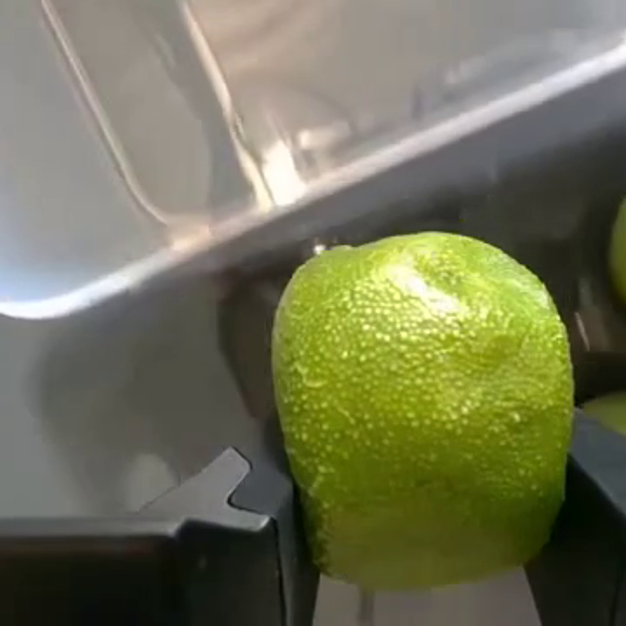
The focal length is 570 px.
- How far back from the lens is the lime at x=425, y=404?
- Approximately 69 mm
- To pick up the lime at x=425, y=404, how wide is it across?
- Approximately 40 mm
